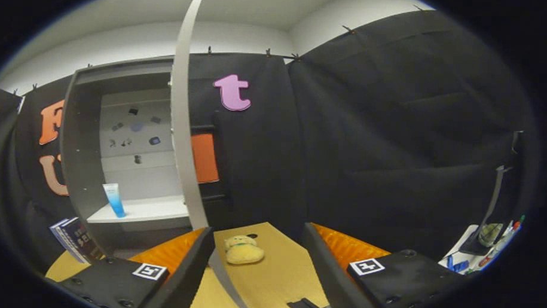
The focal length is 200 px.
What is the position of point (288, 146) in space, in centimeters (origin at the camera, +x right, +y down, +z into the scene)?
(9.3, -5.6, 120.5)

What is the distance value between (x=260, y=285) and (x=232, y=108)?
3.269 ft

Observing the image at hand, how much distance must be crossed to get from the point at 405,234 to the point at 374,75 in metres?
0.903

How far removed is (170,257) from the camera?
88 millimetres

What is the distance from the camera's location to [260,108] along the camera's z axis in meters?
1.144

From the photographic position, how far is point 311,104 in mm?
1172

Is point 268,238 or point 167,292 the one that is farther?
point 268,238

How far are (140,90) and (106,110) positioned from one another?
208mm

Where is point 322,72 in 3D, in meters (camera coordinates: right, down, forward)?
(0.315, -0.587, 1.102)

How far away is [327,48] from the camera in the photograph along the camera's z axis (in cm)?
102.5

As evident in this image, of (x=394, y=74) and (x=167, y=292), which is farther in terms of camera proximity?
(x=394, y=74)

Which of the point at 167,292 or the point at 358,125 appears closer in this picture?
the point at 167,292

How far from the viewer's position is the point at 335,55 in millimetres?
991

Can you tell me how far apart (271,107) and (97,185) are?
1.045 meters

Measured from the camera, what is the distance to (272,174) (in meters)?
1.153

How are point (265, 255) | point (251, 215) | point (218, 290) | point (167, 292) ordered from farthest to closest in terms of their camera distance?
1. point (251, 215)
2. point (265, 255)
3. point (218, 290)
4. point (167, 292)

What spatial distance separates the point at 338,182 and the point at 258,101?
0.716m

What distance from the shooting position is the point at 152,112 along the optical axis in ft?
2.601

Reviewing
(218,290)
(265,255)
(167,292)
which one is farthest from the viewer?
(265,255)

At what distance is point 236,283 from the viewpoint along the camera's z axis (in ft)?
1.630

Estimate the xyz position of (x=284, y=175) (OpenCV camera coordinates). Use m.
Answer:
(0.070, 0.149, 1.182)

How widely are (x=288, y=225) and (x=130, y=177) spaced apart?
0.980 meters

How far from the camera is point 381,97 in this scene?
817 millimetres
